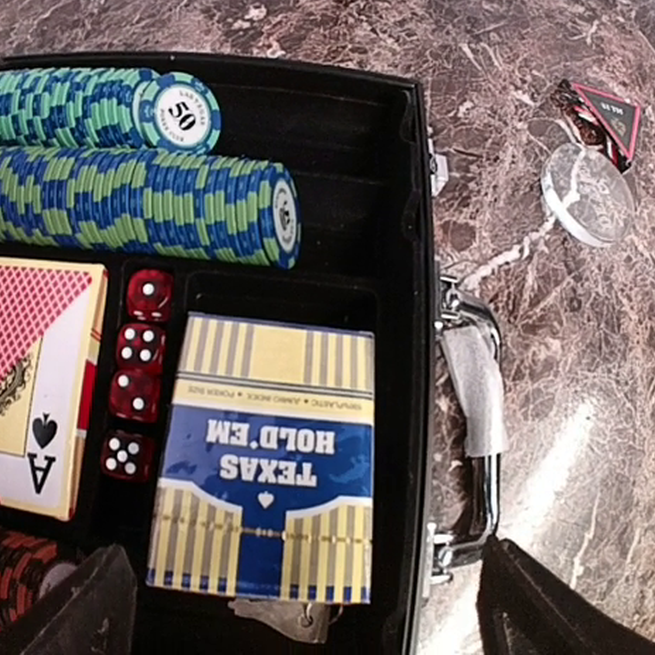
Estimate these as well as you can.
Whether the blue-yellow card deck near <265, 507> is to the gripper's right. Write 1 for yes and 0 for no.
0
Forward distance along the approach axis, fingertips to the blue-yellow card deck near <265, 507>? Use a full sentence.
The remaining forward travel before the fingers are even with the blue-yellow card deck near <265, 507> is 0.038 metres.
